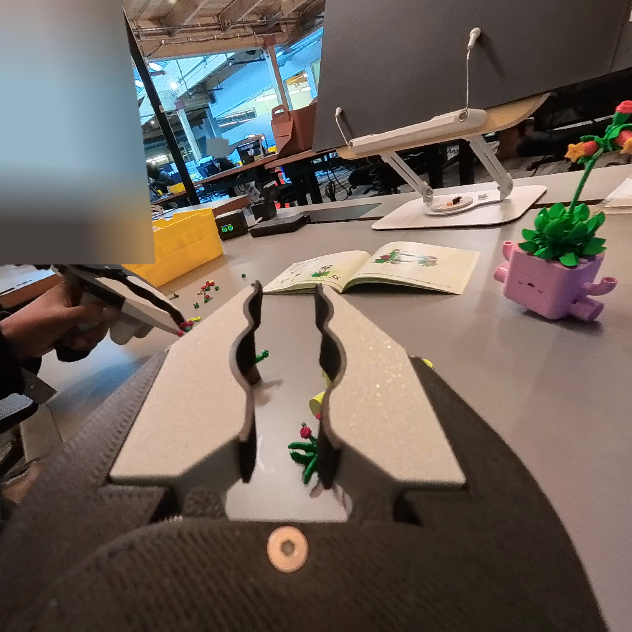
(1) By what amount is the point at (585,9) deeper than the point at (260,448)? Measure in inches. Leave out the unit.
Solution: 3.3
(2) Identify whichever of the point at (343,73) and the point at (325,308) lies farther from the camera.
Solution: point at (343,73)
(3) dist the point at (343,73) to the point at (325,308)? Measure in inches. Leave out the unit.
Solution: 23.5
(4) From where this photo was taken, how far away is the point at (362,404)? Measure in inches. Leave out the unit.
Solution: 3.1
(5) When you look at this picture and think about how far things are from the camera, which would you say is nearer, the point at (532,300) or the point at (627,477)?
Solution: point at (627,477)
